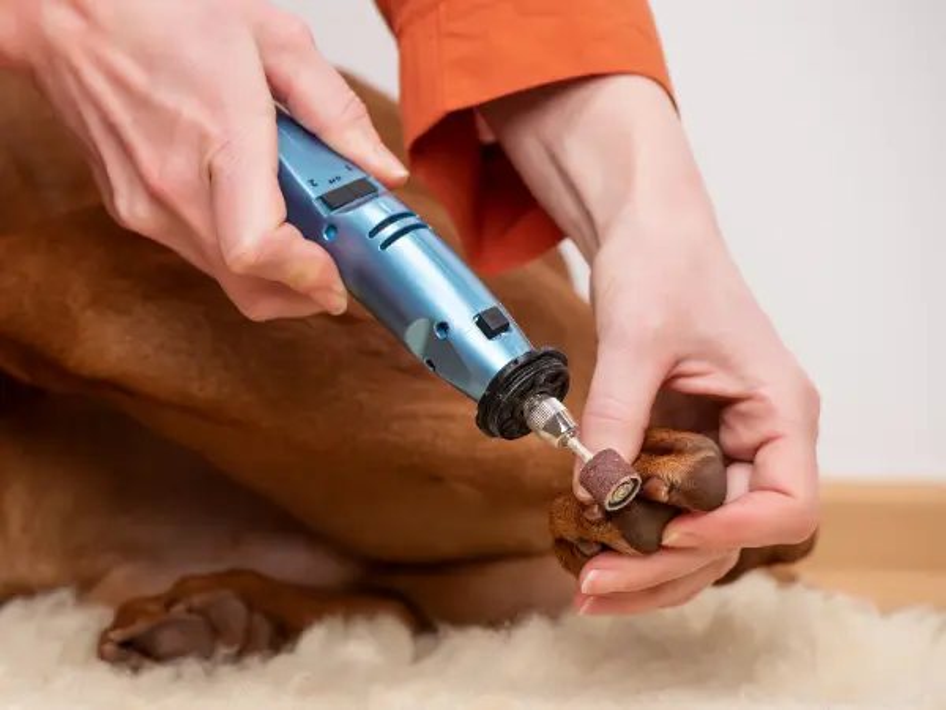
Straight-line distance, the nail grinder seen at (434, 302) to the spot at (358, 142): 6.0 cm.
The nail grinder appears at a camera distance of 46.2 cm.
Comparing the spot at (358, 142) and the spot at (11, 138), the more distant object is the spot at (11, 138).
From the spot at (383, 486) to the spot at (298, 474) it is 3.0 cm.
